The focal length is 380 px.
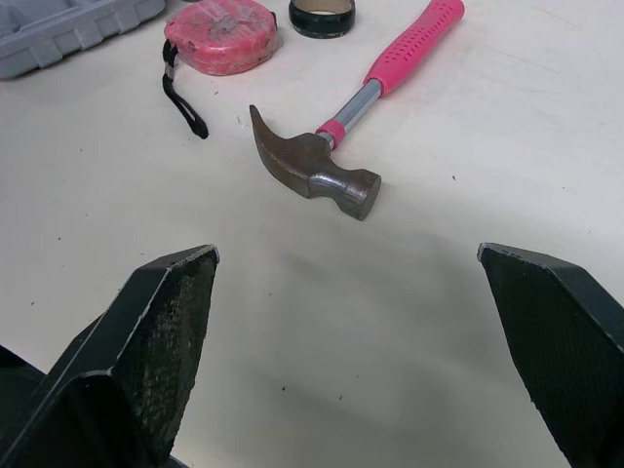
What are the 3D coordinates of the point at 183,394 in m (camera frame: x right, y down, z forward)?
(-0.026, 0.031, 0.075)

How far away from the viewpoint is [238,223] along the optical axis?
15.7 cm

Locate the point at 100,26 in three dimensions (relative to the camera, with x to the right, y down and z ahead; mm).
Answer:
(-128, -126, 226)

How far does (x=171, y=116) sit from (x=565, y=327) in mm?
191

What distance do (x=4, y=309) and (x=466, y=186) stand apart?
7.48 inches

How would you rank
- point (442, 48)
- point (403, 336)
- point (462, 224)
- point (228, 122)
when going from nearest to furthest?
1. point (403, 336)
2. point (462, 224)
3. point (228, 122)
4. point (442, 48)

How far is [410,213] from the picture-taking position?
0.159 metres

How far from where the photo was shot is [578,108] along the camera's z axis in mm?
199

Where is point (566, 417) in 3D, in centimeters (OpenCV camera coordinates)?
(4.6, 3.3, 6.8)

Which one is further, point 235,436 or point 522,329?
point 235,436

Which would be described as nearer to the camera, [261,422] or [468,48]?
[261,422]

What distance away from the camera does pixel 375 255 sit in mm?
148

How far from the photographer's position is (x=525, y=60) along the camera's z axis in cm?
22.2

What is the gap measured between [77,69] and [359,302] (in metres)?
0.213

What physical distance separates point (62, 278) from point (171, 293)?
0.102m

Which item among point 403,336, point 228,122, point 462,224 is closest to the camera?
point 403,336

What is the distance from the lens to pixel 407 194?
0.539 feet

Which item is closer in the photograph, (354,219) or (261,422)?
(261,422)

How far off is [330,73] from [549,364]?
188 mm

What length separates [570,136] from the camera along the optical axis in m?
0.187

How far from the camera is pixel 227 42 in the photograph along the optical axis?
0.708 feet

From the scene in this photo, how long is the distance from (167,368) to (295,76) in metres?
0.185

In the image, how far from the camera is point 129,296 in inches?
2.58
